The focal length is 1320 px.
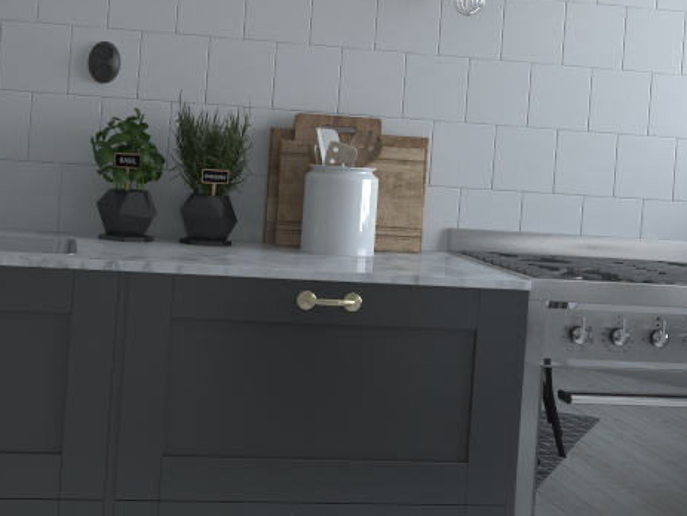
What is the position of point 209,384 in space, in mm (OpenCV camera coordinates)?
(-269, 254, 2672)

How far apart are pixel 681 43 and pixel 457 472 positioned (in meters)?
1.38

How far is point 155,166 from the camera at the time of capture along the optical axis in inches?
119

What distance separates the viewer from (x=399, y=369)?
9.03 feet

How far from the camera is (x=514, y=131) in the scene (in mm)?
3388

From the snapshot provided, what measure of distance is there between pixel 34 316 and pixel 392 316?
719 millimetres

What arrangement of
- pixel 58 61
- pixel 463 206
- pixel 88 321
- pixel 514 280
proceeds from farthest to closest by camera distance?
1. pixel 463 206
2. pixel 58 61
3. pixel 514 280
4. pixel 88 321

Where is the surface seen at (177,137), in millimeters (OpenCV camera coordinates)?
(-390, -283, 3067)

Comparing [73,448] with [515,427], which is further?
[515,427]

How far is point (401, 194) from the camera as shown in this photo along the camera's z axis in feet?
10.7

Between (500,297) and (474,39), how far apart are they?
33.7 inches

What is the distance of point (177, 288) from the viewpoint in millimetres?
2627

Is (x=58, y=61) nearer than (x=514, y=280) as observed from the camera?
No

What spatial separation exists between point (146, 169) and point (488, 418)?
98 centimetres

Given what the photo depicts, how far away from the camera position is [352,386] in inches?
108

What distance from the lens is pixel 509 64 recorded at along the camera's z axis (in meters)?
3.37

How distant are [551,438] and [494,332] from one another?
10.3 inches

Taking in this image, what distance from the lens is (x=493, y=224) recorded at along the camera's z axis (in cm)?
340

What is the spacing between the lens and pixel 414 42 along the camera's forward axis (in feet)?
10.9

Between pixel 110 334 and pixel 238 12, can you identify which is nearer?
pixel 110 334

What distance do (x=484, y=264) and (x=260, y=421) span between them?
0.70 metres

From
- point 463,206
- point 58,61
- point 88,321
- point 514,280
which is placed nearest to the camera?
point 88,321

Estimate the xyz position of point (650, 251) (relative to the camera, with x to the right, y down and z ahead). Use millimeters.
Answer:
(805, -19, 3480)
